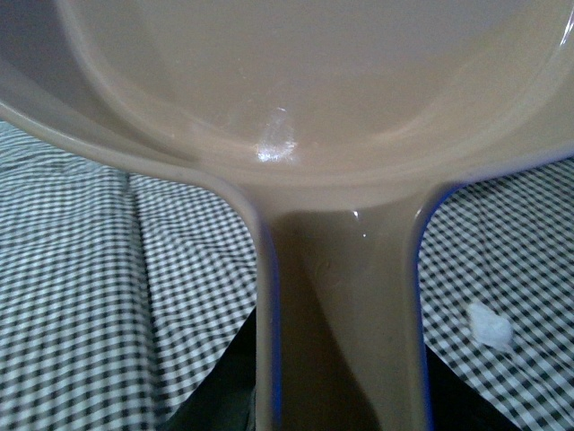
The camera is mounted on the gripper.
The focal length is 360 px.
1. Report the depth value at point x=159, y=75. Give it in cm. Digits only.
14.1
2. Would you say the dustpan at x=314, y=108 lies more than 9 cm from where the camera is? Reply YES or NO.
YES
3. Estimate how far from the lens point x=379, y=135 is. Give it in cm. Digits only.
13.7
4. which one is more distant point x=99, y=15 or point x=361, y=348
point x=99, y=15
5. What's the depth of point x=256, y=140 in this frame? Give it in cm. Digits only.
13.7
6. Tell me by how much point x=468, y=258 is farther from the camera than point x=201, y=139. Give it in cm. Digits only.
50.8
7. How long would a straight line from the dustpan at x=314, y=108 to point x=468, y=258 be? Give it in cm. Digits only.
61.0
